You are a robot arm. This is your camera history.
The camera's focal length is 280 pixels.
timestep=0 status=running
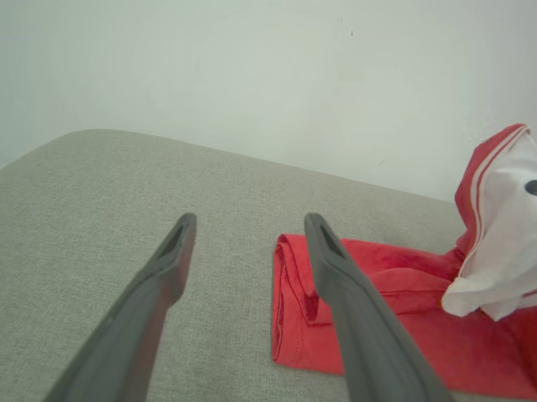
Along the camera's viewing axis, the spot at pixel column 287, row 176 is 16.7 inches out.
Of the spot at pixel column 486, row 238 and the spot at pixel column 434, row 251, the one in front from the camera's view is the spot at pixel column 486, row 238.
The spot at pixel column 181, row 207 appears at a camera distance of 11.5 inches.
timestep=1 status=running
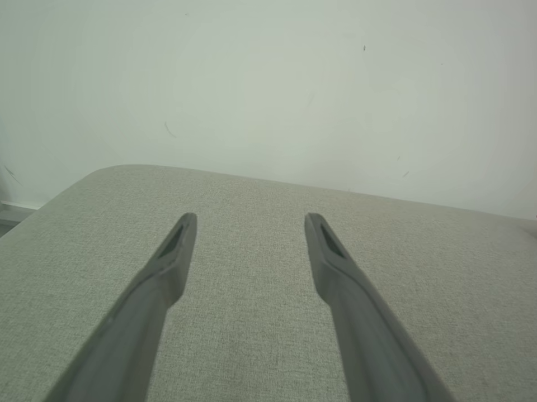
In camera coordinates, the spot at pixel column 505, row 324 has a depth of 10.6 inches.
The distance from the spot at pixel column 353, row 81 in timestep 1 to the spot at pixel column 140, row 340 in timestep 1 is 23.5 inches.
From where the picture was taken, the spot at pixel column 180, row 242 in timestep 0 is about 3.4 inches away.
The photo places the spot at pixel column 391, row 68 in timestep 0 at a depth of 22.3 inches.
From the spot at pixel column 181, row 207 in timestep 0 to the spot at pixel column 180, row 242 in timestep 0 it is 8.5 inches.
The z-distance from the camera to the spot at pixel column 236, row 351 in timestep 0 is 7.4 inches.
